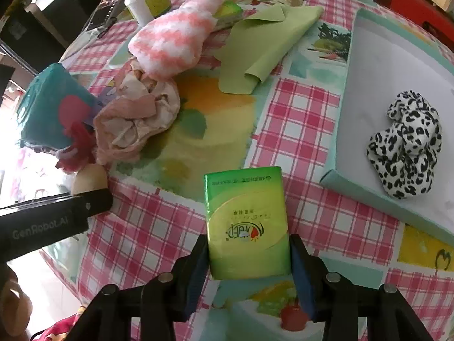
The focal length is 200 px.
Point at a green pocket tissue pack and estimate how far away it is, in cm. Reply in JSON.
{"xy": [245, 209], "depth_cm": 10.4}
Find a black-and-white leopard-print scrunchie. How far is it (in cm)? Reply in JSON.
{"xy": [404, 152], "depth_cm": 10.1}
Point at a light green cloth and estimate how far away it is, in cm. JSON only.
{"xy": [258, 41], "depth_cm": 16.0}
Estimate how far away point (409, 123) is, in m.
0.096
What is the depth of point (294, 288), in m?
0.114
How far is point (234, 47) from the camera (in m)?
0.161
